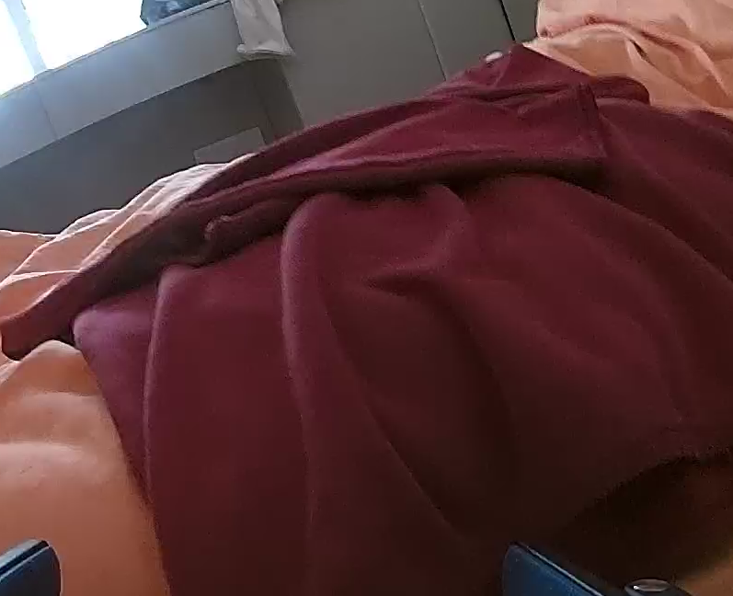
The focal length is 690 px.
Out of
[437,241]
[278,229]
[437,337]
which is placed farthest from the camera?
[278,229]

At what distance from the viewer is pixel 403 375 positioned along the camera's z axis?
0.642ft

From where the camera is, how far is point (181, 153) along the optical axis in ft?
7.77

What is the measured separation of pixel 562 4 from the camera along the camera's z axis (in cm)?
94.9

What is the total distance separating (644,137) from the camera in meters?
0.30

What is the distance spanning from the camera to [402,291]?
21.4cm

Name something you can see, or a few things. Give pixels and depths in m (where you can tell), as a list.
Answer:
- window ledge [125,57]
- folded sleeve [363,178]: 0.277 m

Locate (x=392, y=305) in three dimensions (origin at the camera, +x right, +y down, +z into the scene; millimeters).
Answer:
(8, 2, 209)

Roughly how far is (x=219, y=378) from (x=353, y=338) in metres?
0.04

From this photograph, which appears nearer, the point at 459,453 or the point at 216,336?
the point at 459,453

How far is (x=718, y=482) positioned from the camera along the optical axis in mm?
185

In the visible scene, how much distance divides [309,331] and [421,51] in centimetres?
199.4

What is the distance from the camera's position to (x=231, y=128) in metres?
2.41

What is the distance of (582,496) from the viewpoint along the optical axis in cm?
17.3

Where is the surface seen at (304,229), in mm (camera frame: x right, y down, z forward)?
(-21, -24, 240)

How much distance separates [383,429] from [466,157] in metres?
0.13

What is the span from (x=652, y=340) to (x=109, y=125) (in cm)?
236.6

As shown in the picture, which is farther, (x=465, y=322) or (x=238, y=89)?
(x=238, y=89)
